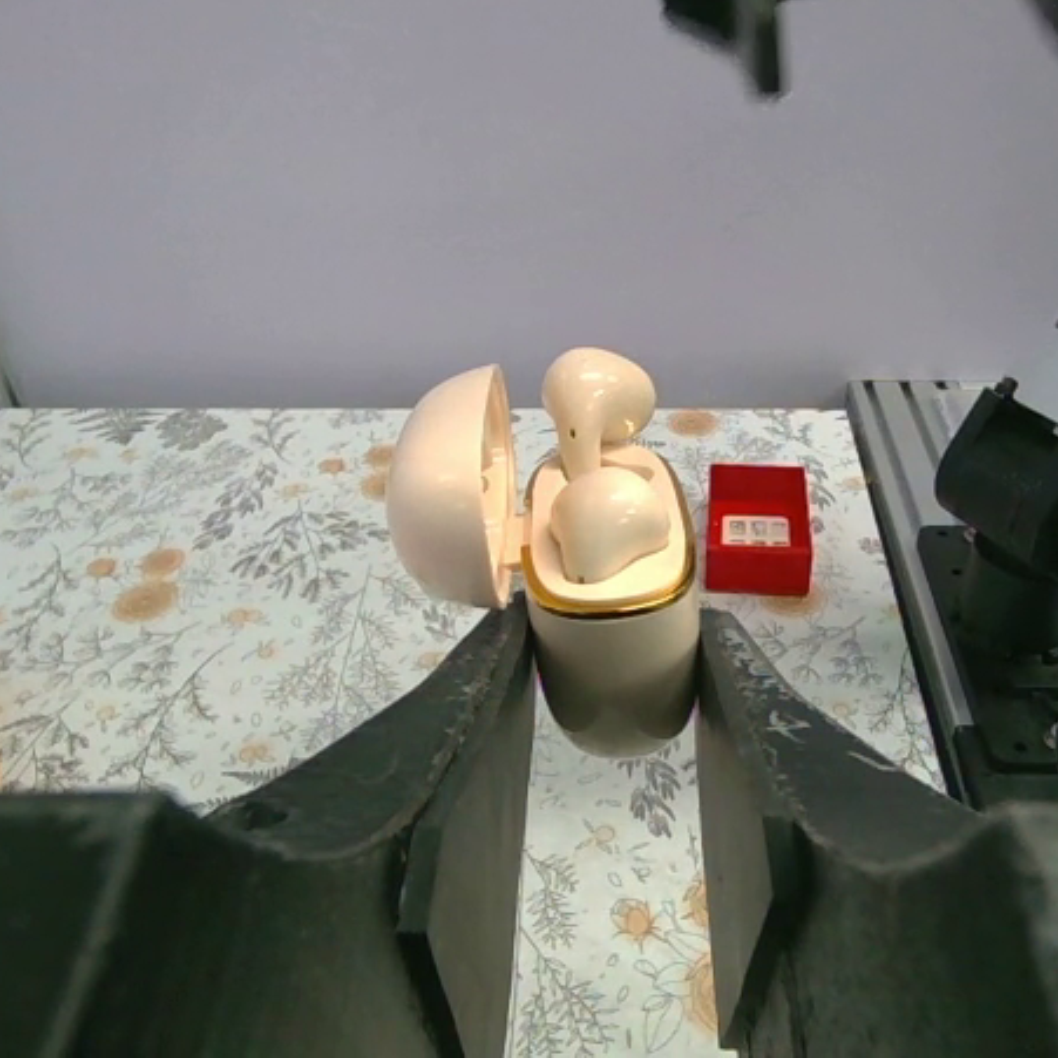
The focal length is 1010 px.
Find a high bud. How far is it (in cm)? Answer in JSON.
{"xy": [594, 390], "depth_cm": 14.0}
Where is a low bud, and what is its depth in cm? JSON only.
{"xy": [608, 533], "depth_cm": 12.5}
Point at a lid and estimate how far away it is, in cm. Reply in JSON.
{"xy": [451, 484], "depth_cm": 11.8}
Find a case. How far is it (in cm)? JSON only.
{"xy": [613, 665], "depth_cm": 12.6}
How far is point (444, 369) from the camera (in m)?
0.85
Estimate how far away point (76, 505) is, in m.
0.72
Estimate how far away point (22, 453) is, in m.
0.78
